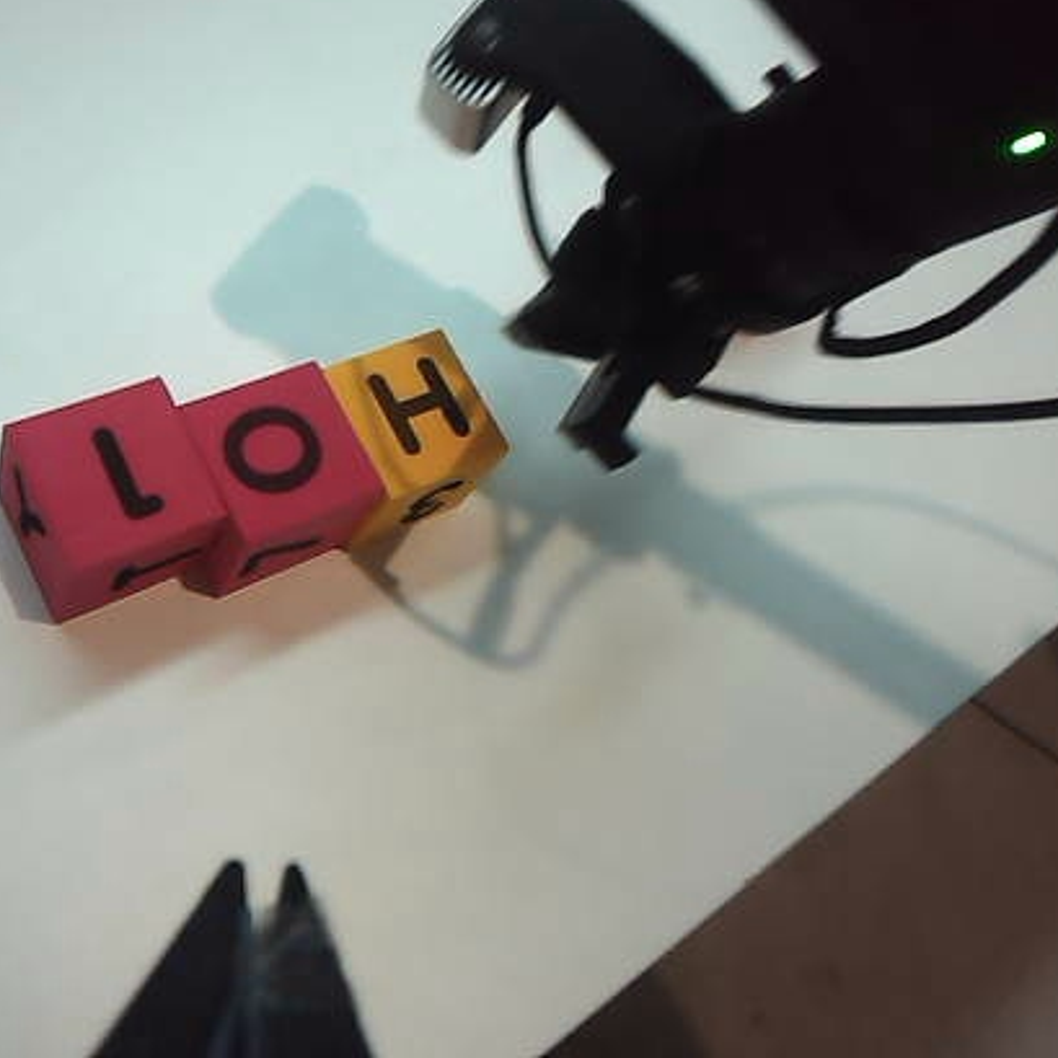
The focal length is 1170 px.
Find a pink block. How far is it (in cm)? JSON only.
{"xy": [107, 495], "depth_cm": 32.4}
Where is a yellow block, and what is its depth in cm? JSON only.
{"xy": [417, 412], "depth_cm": 36.9}
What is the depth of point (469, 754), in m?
0.394
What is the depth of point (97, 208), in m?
0.444
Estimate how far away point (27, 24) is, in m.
0.473
